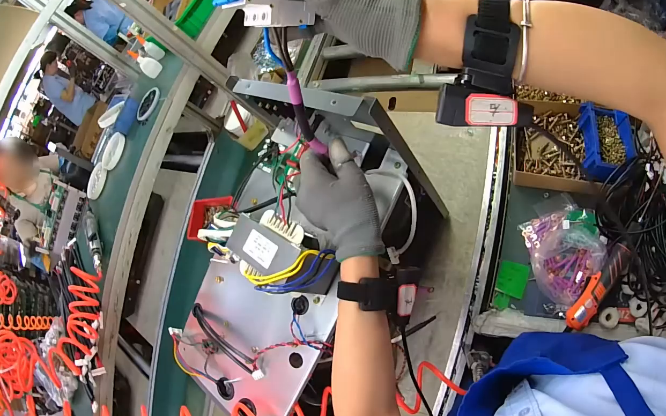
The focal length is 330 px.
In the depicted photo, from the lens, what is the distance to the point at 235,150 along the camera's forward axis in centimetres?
105.8

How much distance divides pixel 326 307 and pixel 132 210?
1.629 feet

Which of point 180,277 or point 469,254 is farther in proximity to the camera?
point 180,277

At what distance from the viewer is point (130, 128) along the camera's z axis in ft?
2.348

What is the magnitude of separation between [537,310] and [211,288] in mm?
613

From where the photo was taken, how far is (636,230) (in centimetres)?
41.7

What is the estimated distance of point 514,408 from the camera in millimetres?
221

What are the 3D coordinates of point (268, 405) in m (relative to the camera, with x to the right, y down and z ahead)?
(-0.105, 0.310, 0.442)

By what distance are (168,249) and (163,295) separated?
172mm

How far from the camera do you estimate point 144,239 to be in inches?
46.30

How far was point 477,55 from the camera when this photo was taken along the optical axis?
17.6 cm

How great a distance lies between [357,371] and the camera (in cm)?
31.5

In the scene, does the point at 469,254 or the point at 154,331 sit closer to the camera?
the point at 469,254

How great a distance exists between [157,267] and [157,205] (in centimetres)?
24.5

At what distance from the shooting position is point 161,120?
2.192ft

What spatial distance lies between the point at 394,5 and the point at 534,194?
570mm

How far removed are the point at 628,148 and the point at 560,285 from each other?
0.991 feet

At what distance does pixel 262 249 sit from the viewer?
0.388m

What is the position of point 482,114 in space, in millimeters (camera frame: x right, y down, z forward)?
(104, -64, 207)

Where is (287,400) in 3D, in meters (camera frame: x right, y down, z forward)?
(-0.072, 0.289, 0.430)
